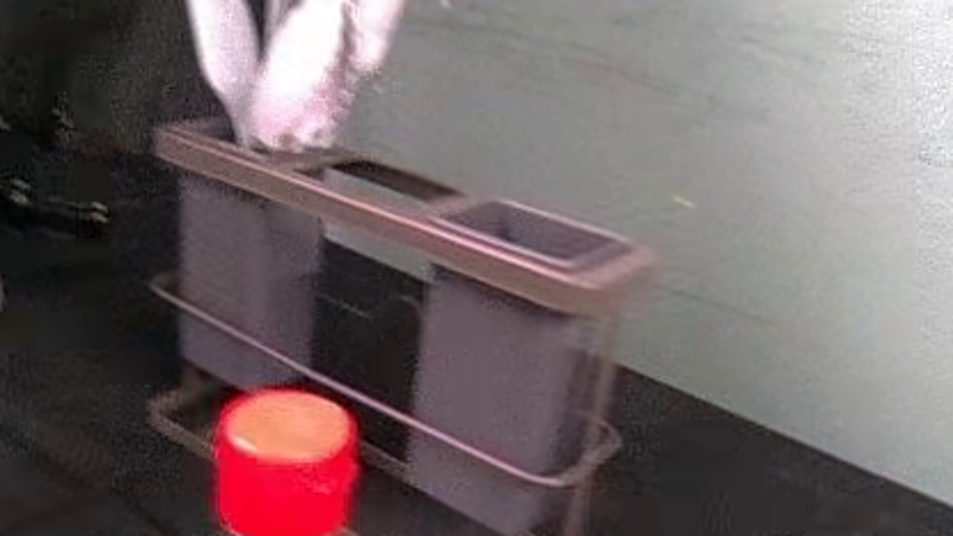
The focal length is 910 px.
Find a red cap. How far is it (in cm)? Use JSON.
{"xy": [282, 443], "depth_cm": 19.8}
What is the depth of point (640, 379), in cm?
60.9
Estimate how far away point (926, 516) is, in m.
0.489
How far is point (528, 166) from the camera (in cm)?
97.5
